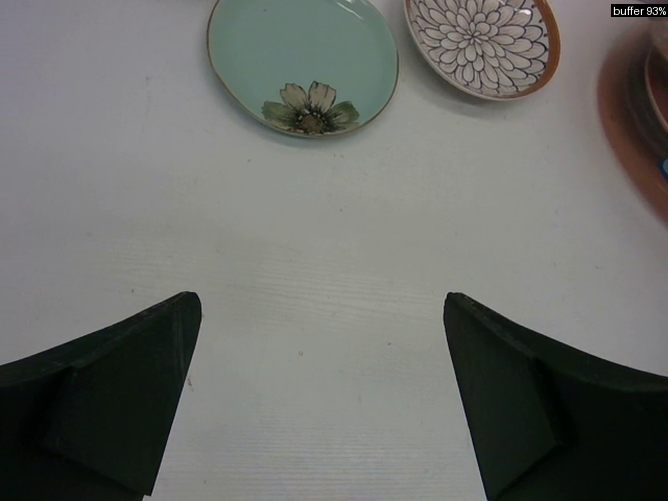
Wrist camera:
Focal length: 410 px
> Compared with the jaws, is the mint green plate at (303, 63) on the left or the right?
left
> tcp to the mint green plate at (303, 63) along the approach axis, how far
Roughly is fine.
337mm
